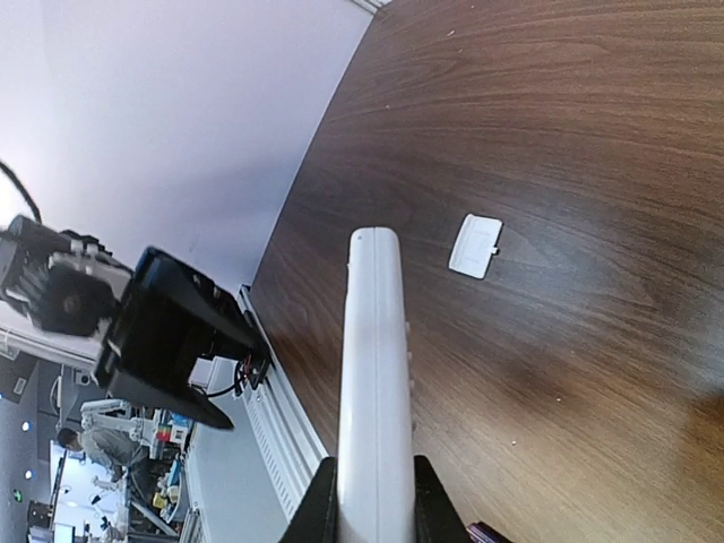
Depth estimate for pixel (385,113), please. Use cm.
51.6 cm
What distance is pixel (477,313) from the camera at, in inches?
11.2 in
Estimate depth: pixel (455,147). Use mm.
365 mm
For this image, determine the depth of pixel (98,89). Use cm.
58.2 cm
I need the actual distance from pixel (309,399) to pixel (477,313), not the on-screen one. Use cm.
26.5 cm
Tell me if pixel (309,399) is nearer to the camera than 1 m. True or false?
true
